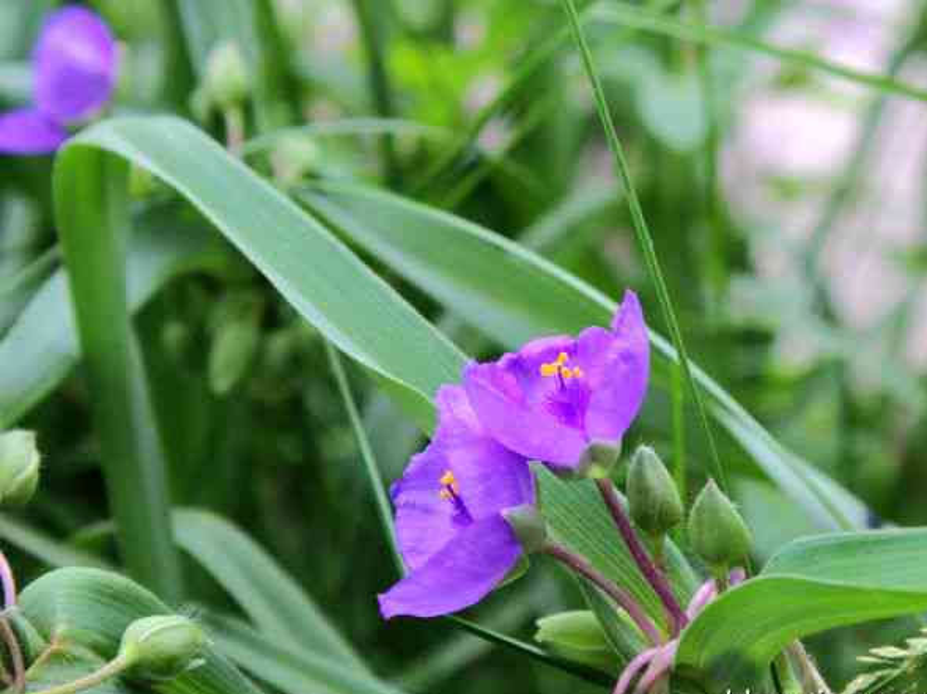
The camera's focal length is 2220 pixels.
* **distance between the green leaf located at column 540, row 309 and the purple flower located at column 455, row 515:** 6.6cm
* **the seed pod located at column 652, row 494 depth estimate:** 26.2cm
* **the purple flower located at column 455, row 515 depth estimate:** 27.1cm
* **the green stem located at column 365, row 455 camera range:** 29.9cm
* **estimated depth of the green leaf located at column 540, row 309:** 33.0cm
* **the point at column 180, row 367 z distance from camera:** 42.2cm
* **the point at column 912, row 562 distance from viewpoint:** 25.3cm
